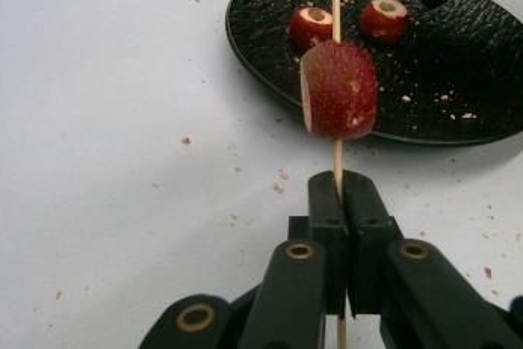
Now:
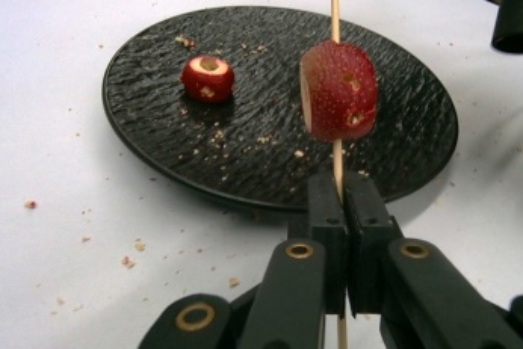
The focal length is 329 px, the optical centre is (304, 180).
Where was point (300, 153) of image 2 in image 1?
[406, 98]
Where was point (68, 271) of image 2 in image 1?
[232, 193]
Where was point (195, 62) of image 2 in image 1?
[304, 12]
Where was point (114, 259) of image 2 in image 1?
[265, 185]
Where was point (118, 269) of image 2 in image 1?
[271, 193]
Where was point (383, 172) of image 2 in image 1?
[487, 114]
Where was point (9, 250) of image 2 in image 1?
[181, 176]
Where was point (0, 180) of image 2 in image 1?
[154, 120]
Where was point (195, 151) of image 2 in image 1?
hidden
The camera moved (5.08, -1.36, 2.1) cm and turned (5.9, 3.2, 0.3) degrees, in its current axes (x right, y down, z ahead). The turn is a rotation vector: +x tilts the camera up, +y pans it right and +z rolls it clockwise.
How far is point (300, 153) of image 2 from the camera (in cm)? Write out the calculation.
Match in image 1: (406, 98)
Lens distortion: small
With the camera's turn undone = (406, 98) rotated by (-5.9, -3.2, -0.3) degrees = (384, 134)
Shift in x = 384 - 300 = 84 px
Pixels from centre = 384 - 304 = 80 px
Depth = (focal length × move right - pixels from centre × move ahead) / shift = (329 × 5.08 - 80 × 2.1) / 84 = (1671.32 - 168) / 84 = 1503.32 / 84 = 17.9 cm
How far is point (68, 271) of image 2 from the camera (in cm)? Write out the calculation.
Match in image 1: (232, 193)
Lens distortion: small
With the camera's turn undone = (232, 193) rotated by (-5.9, -3.2, -0.3) degrees = (212, 228)
Shift in x = 212 - 68 = 144 px
Pixels from centre = 212 - 304 = -92 px
Depth = (focal length × move right - pixels from centre × move ahead) / shift = (329 × 5.08 - (-92) × 2.1) / 144 = (1671.32 - (-193.2)) / 144 = 1864.52 / 144 = 12.9 cm
